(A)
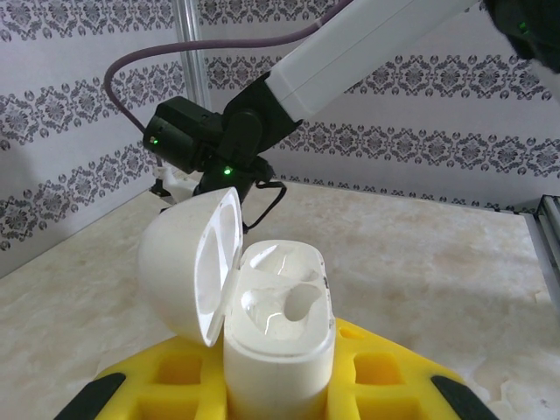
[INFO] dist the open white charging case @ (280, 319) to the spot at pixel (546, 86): 33.8 centimetres
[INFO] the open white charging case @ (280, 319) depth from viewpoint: 6.7 centimetres
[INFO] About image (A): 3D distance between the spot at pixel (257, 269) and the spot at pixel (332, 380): 2.9 centimetres
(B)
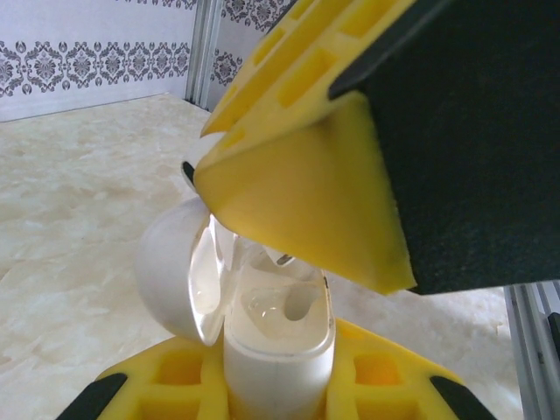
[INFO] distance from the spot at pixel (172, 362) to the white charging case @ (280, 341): 2.5 centimetres
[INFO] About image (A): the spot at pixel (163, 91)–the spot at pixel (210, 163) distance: 45.6 centimetres
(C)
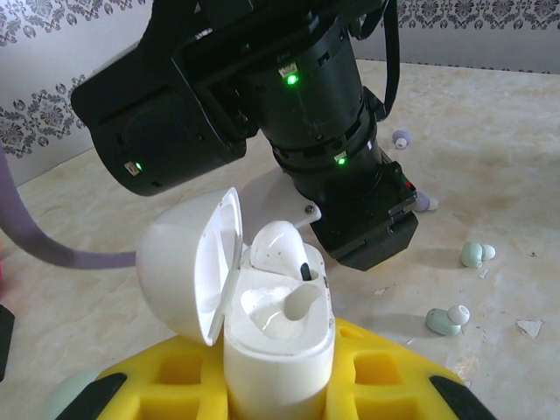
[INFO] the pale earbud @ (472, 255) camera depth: 26.4 centimetres
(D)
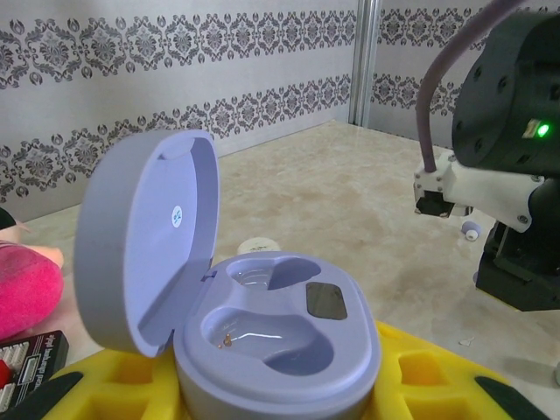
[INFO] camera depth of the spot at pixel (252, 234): 42.9 centimetres
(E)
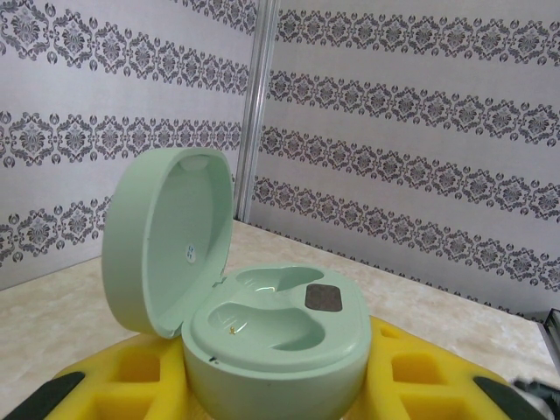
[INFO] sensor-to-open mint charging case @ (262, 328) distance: 7.6 centimetres
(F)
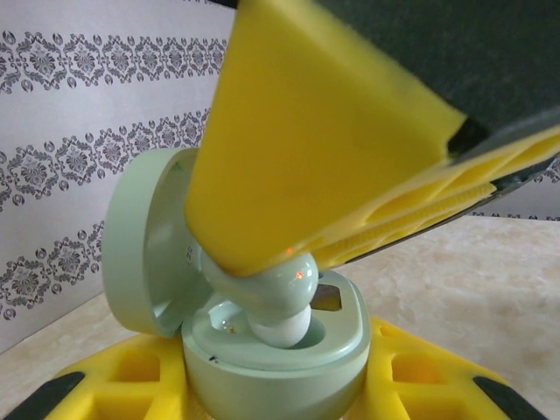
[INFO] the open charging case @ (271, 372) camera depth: 5.6 centimetres
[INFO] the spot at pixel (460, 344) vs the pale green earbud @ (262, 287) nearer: The pale green earbud @ (262, 287)
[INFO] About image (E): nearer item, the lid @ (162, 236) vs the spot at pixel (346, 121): The lid @ (162, 236)
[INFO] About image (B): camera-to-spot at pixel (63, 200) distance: 37.9 centimetres
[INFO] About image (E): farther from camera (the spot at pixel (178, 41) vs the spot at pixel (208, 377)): The spot at pixel (178, 41)
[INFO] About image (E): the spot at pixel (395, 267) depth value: 79.9 centimetres
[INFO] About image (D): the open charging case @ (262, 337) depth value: 6.9 centimetres
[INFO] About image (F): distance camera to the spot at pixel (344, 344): 6.1 centimetres
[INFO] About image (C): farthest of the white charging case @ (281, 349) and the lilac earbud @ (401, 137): The lilac earbud
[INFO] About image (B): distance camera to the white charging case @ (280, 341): 5.8 centimetres
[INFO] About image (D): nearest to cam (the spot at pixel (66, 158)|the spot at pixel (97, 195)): The spot at pixel (97, 195)
